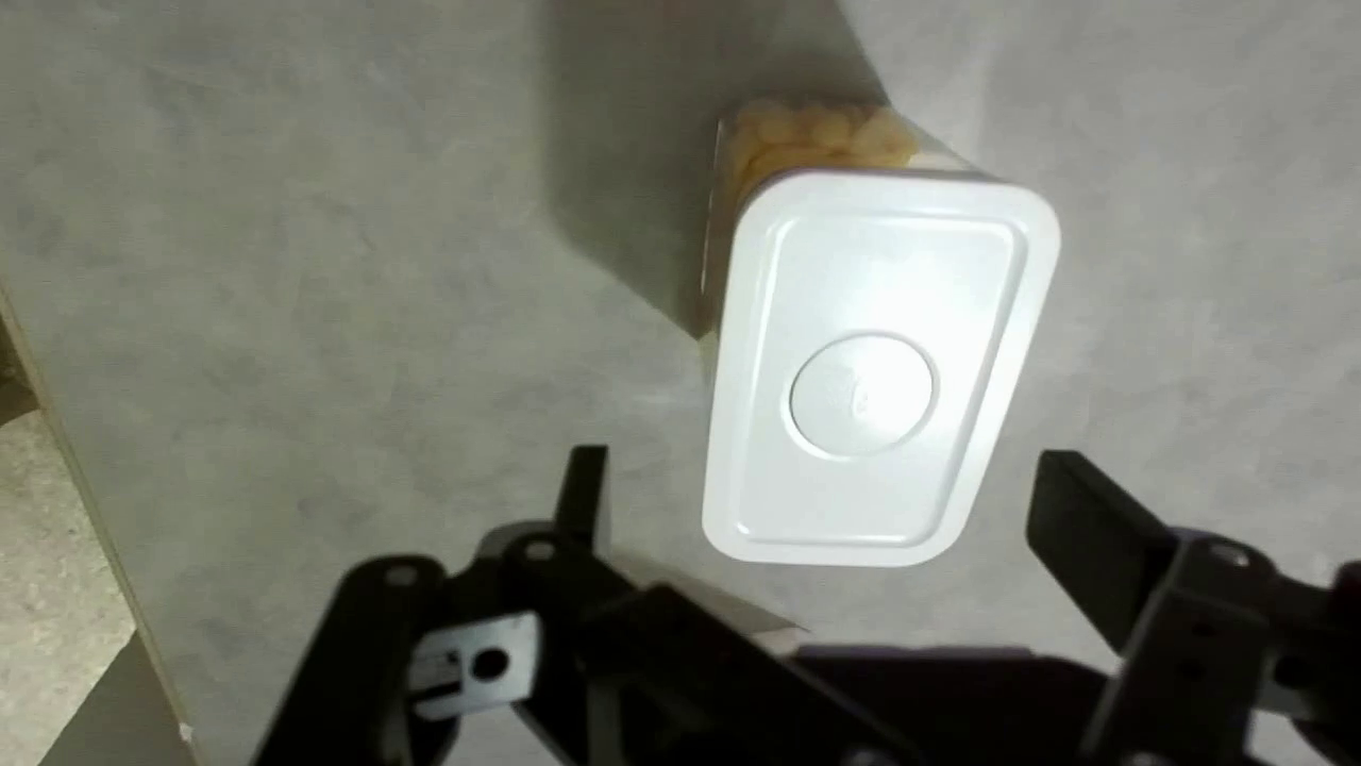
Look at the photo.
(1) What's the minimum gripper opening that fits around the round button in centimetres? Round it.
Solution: ~5 centimeters
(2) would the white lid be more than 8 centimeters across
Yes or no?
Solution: yes
